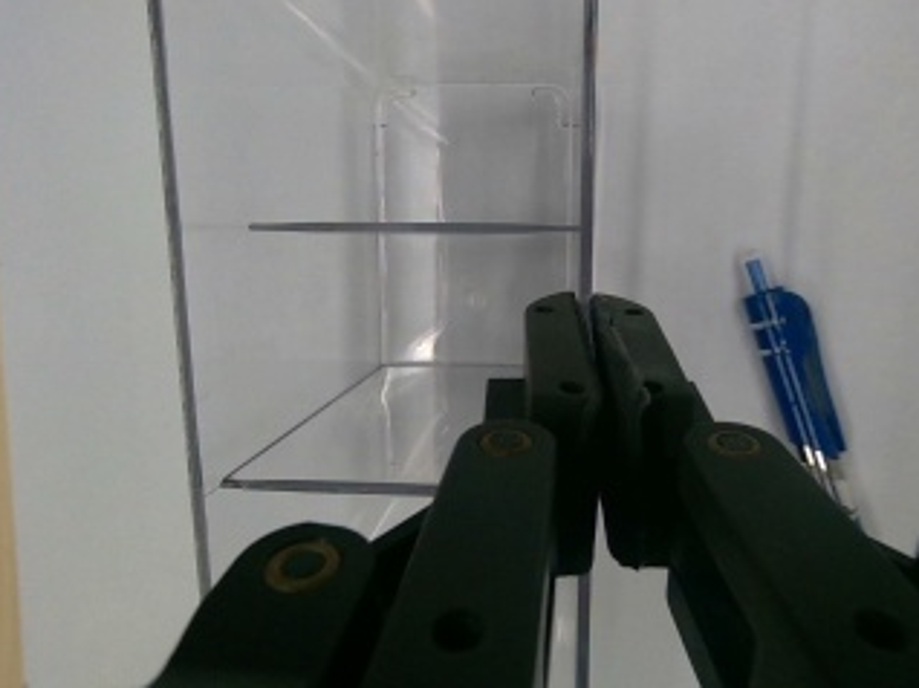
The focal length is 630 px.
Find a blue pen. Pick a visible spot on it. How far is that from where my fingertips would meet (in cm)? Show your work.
Where the fingertips would meet: pixel (596, 352), depth ≈ 11.2 cm
Blue pen: pixel (775, 307), depth ≈ 17.4 cm
Forward = object depth − fingertip depth = 17.4 − 11.2 = 6.2 cm
Right of the fingertips ≈ 5.5 cm
Down from the fingertips ≈ -1.1 cm
Total distance = √(forward² + right² + down²) = √(6.2² + 5.5² + (-1.1)²) = 8.4 cm
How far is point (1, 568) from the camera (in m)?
0.313
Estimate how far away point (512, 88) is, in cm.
19.4
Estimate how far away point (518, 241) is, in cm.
19.9
